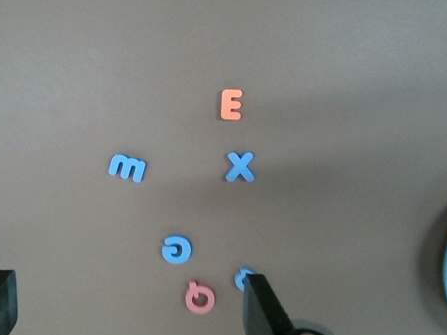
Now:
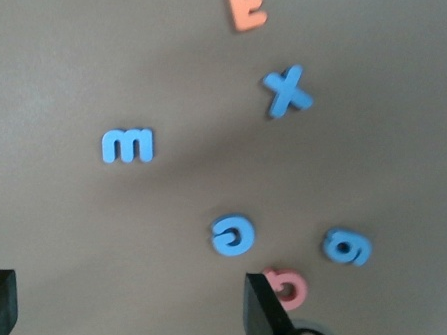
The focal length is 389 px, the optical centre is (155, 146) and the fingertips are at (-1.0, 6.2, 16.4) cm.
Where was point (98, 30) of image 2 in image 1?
[132, 88]
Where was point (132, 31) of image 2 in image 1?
[153, 96]
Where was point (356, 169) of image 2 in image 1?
[270, 231]
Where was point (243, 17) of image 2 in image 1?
[226, 111]
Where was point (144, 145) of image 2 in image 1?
[138, 171]
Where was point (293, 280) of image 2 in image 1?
[207, 293]
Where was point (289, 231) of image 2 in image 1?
[214, 259]
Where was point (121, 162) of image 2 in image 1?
[119, 177]
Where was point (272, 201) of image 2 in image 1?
[209, 235]
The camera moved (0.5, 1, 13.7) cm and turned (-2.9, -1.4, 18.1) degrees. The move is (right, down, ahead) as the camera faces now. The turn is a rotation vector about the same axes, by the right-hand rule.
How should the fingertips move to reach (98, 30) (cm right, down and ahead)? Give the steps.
In image 1: (132, 88)
Lens distortion: small
With the camera's turn undone = (132, 88) rotated by (2.9, 1.4, -18.1) degrees = (121, 77)
Shift in y = 77 − 30 = 47 px
Pixels from centre = 77 − 146 = -69 px
Depth = (focal length × move down − pixels from centre × move ahead) ÷ shift = (389 × 1 − (-69) × 13.7) ÷ 47 = (389 − (-945.3)) ÷ 47 = 1334.3 ÷ 47 = 28.4 cm
Right of the camera = (x − centre x) × depth ÷ focal length = (98 − 155) × 28.4 ÷ 389 = -4.2 cm
Down from the camera = (y − centre y) × depth ÷ focal length = (30 − 146) × 28.4 ÷ 389 = -8.5 cm
Offset = (right, down, depth) − fingertips = (-4.2, -8.5, 28.4) − (-1.0, 6.2, 16.4) = (-3.2, -14.7, 12.0) cm
Between the fingers? no
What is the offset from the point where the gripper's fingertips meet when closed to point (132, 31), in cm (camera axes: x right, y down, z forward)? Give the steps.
In image 1: (153, 96)
Lens distortion: small
With the camera's turn undone = (153, 96) rotated by (2.9, 1.4, -18.1) degrees = (144, 78)
Shift in y = 78 − 31 = 47 px
Pixels from centre = 78 − 146 = -68 px
Depth = (focal length × move down − pixels from centre × move ahead) ÷ shift = (389 × 1 − (-68) × 13.7) ÷ 47 = (389 − (-931.6)) ÷ 47 = 1320.6 ÷ 47 = 28.1 cm
Right of the camera = (x − centre x) × depth ÷ focal length = (132 − 155) × 28.1 ÷ 389 = -1.7 cm
Down from the camera = (y − centre y) × depth ÷ focal length = (31 − 146) × 28.1 ÷ 389 = -8.3 cm
Offset = (right, down, depth) − fingertips = (-1.7, -8.3, 28.1) − (-1.0, 6.2, 16.4) = (-0.7, -14.5, 11.7) cm
Between the fingers? no
